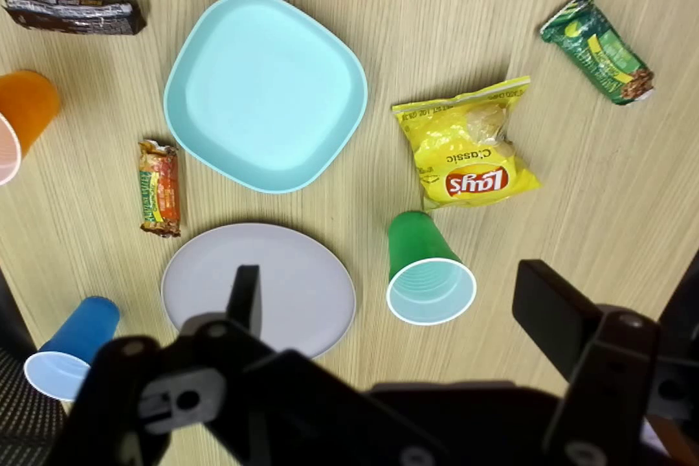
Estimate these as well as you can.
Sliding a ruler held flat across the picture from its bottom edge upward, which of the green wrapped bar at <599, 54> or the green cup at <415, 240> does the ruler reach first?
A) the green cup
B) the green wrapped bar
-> A) the green cup
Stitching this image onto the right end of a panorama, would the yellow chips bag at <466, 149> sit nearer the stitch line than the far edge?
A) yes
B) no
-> B) no
